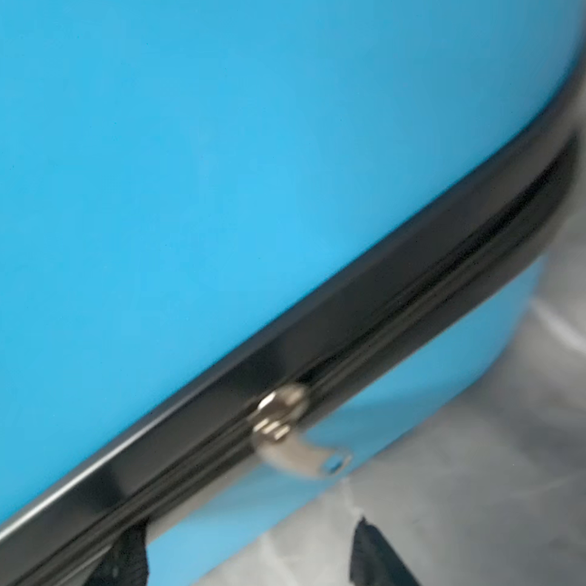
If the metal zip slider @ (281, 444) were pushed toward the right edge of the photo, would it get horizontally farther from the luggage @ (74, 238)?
yes
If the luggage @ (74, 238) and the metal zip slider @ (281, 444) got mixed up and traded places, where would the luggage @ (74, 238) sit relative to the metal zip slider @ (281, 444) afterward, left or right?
right
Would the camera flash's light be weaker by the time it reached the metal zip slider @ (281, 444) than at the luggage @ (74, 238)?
yes
